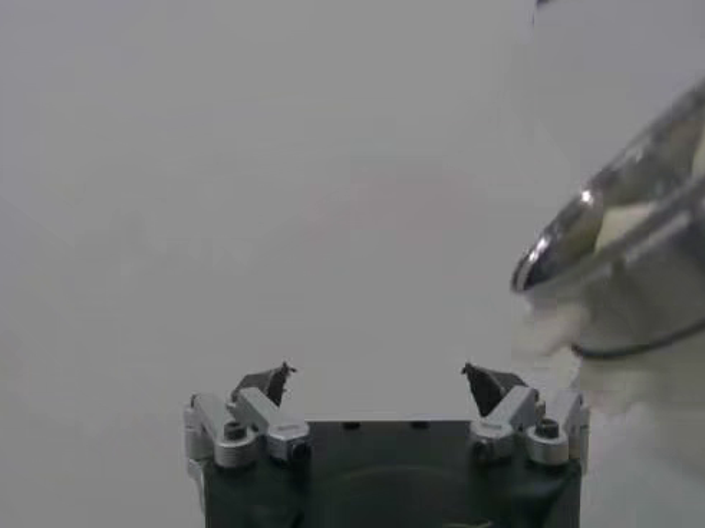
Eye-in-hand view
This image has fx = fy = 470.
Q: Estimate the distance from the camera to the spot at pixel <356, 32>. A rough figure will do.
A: Approximately 28 inches
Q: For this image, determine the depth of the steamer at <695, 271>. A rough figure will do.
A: Approximately 10 inches
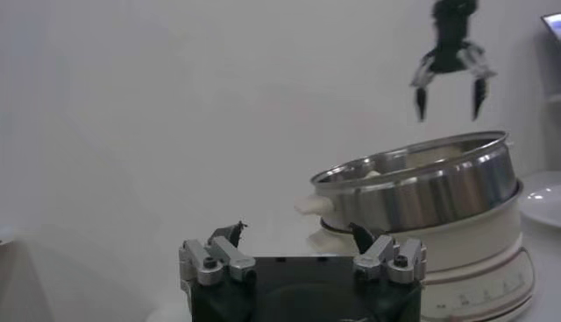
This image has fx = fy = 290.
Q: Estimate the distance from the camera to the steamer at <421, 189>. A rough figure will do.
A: Approximately 12 inches
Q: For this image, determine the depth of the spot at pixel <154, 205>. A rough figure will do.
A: Approximately 26 inches
